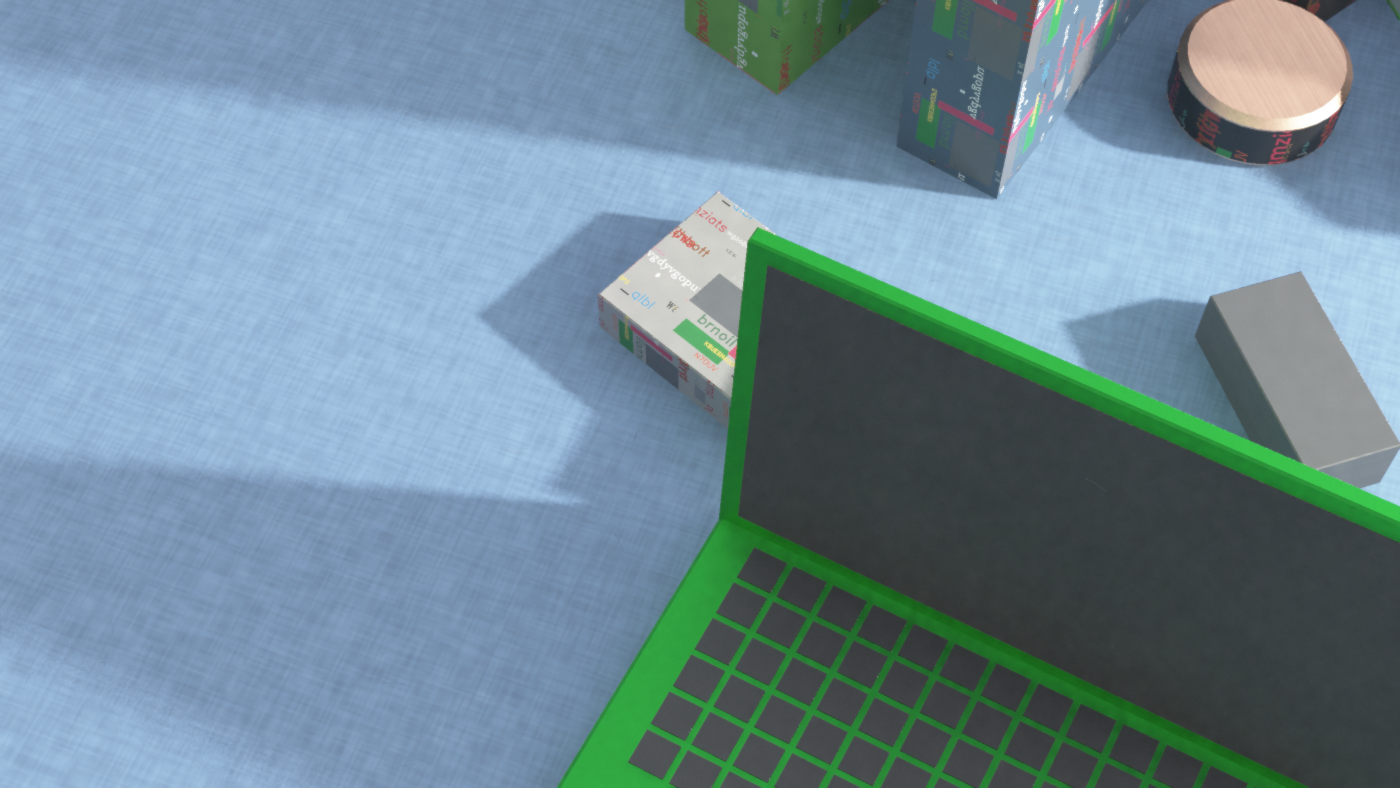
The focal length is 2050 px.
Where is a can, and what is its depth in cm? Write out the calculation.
Pixel: (1259, 81)
Endpoints: (1176, 53), (1341, 108)
Span in pixels = √((1341 - 1176)² + (108 - 53)²) = 174 px
Physical span ≈ 8.3 cm
Distance = focal length · physical span / span in pixels = 2050 · 8.3 / 174 = 97.8 cm
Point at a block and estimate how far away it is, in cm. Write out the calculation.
Pixel: (1295, 380)
Endpoints: (1240, 421), (1350, 357)
Span in pixels = √((1350 - 1240)² + (421 - 357)²) = 127 px
Physical span ≈ 5.5 cm
Distance = focal length · physical span / span in pixels = 2050 · 5.5 / 127 = 88.8 cm
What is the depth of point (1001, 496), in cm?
78.0
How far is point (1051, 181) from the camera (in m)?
1.004
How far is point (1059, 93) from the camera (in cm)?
99.8
